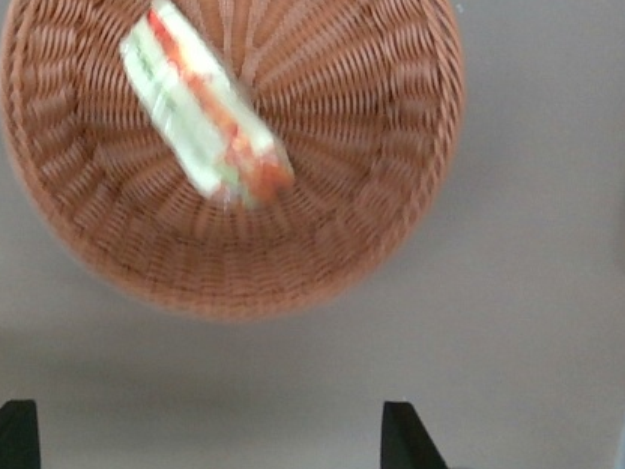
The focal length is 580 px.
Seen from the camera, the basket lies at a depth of 39.9 cm.
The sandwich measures 5.2 cm across.
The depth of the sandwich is 31.8 cm.
